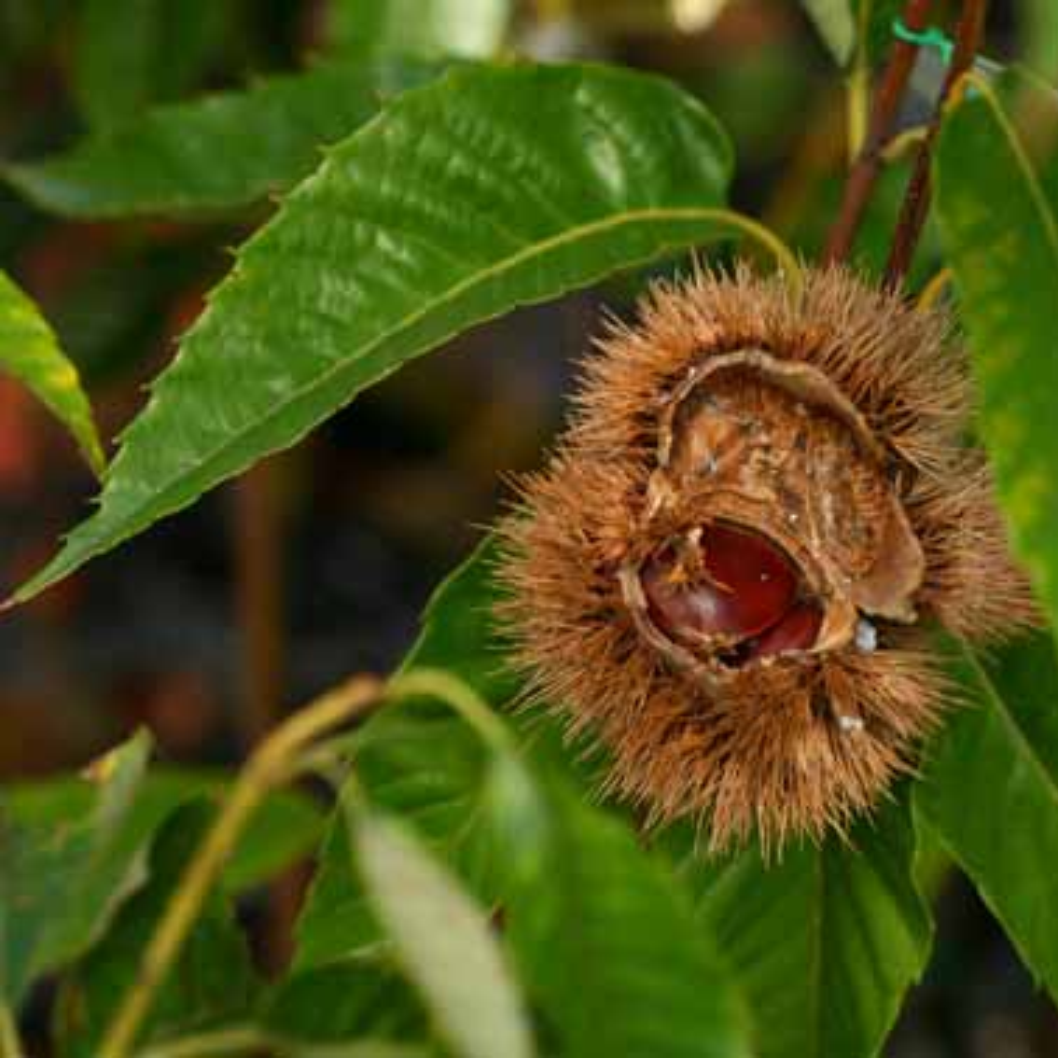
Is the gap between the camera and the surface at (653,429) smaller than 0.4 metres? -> no
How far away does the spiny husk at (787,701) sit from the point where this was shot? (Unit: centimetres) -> It's about 52 centimetres away.
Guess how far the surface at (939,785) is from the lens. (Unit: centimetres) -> The surface at (939,785) sits about 55 centimetres away.
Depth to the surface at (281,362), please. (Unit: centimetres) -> It's about 51 centimetres away.
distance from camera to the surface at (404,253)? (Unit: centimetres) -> Looks like 52 centimetres.
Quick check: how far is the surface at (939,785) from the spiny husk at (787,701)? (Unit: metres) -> My estimate is 0.04 metres.
